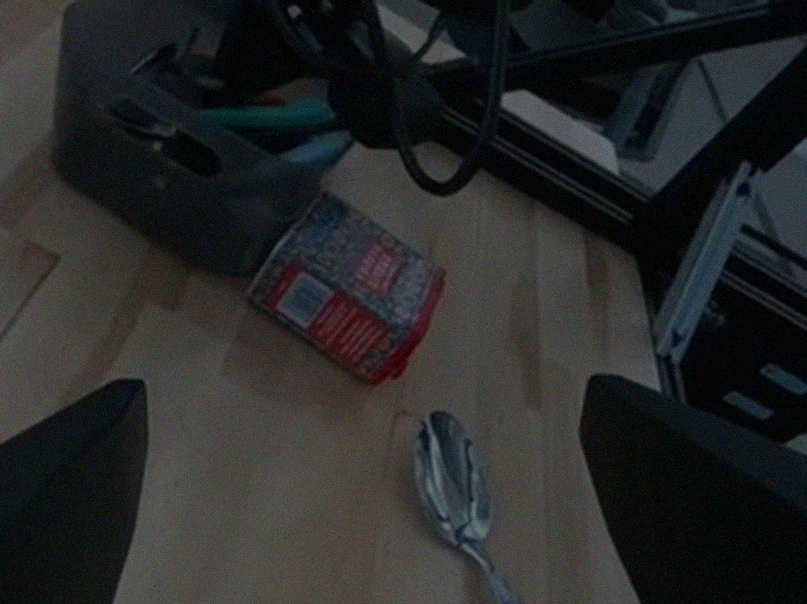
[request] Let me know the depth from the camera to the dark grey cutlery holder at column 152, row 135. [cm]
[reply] 34.4 centimetres
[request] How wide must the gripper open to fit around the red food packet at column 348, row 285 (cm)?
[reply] 8.1 centimetres
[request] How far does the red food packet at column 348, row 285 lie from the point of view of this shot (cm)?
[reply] 36.5 centimetres
